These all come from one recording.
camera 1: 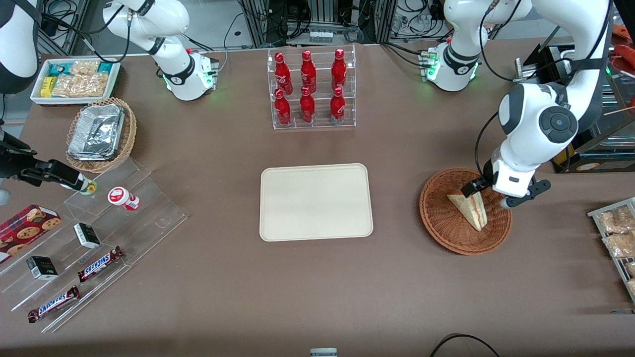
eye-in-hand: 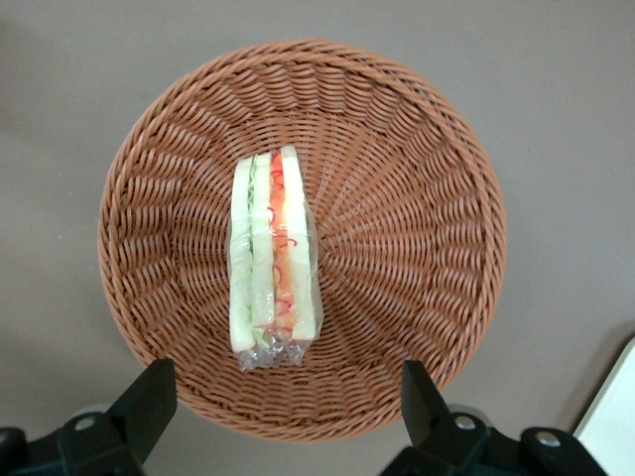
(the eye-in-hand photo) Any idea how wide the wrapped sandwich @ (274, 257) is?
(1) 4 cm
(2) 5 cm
(2) 5 cm
